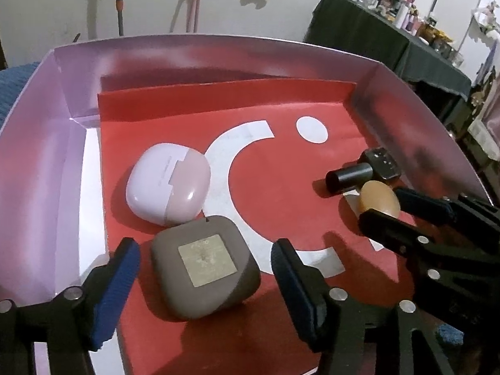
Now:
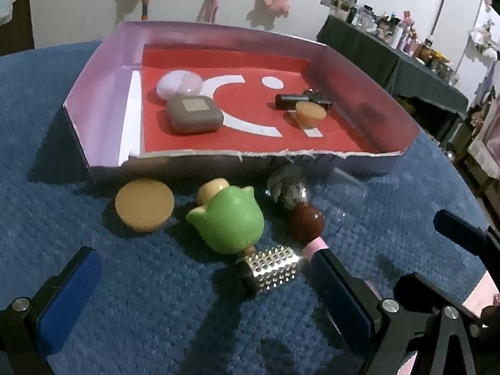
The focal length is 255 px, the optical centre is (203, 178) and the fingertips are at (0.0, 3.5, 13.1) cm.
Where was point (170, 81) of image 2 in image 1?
[151, 186]
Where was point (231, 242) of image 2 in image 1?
out of view
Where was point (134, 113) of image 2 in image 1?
[94, 240]
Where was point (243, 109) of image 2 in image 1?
[279, 207]
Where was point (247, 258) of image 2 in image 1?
out of view
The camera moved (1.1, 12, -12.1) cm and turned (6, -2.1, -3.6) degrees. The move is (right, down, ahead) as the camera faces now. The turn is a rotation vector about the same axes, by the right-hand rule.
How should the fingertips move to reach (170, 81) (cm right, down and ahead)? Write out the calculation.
In image 1: (151, 186)
Lens distortion: small
Corrected for the turn = (151, 186) rotated by (-6, 2.1, 3.6) degrees = (159, 210)
Parallax in y = 210 - 81 = 129 px
Pixels from centre = 210 - 178 = 32 px
Depth = (focal length * move down - pixels from centre * move ahead) / parallax = (255 * 12 - 32 * (-12.1)) / 129 = (3060 - (-387.2)) / 129 = 3447.2 / 129 = 26.7 cm
Right of the camera ≈ -3.8 cm
Down from the camera ≈ -10.7 cm
From the fingertips = (right, down, depth) - fingertips = (-3.8, -10.7, 26.7) - (0.0, 3.5, 13.1) = (-3.8, -14.2, 13.6) cm
Between the fingers? no
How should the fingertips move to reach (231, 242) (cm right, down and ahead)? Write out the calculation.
In image 1: out of view, so can't triangulate
Depth by eye ≈ 14.2 cm
Right of the camera = (x - centre x) * depth / focal length = (231 - 203) * 14.2 / 255 = 1.6 cm
Down from the camera = (y - centre y) * depth / focal length = (242 - 178) * 14.2 / 255 = 3.6 cm
From the fingertips = (right, down, depth) - fingertips = (1.6, 3.6, 14.2) - (0.0, 3.5, 13.1) = (1.6, 0.1, 1.1) cm
Between the fingers? maybe
